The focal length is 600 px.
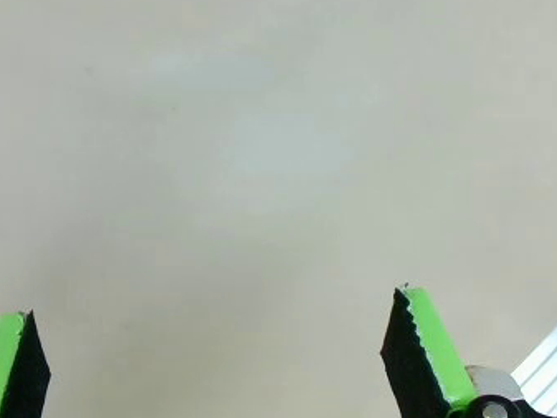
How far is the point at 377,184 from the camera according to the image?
36.8 cm

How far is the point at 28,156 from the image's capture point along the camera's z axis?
0.322m

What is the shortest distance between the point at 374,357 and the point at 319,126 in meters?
0.152

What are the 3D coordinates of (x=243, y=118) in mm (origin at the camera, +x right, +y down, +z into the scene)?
(-20, -53, 347)

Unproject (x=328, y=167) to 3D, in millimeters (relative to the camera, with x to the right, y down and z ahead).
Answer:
(30, -24, 360)

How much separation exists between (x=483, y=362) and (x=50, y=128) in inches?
12.71

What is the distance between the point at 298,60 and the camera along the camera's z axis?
1.150ft

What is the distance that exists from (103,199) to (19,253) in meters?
0.060

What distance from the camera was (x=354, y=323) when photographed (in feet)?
1.227

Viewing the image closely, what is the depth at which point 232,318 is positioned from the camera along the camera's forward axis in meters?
0.357

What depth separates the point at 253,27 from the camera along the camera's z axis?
343mm

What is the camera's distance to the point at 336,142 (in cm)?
36.0

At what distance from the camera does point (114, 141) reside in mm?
332

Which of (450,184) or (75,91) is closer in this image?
(75,91)

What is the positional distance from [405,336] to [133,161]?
0.785 ft

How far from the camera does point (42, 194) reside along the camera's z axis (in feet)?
1.069

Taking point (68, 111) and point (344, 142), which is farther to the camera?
point (344, 142)

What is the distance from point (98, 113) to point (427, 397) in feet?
0.876

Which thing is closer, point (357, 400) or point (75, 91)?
point (75, 91)

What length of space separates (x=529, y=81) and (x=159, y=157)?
255 mm

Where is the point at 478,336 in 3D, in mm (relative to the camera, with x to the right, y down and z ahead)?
(140, 88, 396)
